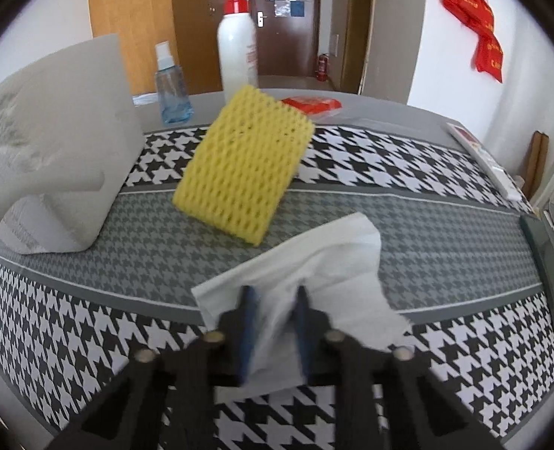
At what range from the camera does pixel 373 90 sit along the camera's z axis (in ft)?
4.713

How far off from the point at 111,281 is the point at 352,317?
0.542 feet

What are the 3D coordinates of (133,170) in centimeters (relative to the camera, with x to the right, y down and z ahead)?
(-16.3, -6.4, 21.9)

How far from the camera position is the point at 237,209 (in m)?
0.144

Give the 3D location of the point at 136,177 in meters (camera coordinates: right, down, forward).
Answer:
(-0.150, -0.052, 0.210)

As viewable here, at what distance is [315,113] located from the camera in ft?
0.853

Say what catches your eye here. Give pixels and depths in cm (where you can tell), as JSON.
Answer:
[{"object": "crumpled white tissue", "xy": [321, 257], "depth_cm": 12.7}, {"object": "styrofoam box", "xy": [56, 148]}, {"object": "clear blue spray bottle", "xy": [172, 92]}, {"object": "yellow foam net sleeve", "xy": [243, 171]}]

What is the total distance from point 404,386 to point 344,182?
17.5 cm

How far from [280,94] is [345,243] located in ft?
1.074

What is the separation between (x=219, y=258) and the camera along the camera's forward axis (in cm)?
14.7

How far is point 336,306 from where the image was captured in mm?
120

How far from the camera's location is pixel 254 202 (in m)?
0.149

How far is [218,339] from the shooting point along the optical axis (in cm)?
7.5

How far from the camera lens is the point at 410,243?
15.4cm

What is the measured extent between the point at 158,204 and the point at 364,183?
7.29 inches

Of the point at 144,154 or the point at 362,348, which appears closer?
the point at 362,348

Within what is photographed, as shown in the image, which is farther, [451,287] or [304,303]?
[451,287]

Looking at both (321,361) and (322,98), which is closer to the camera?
(321,361)
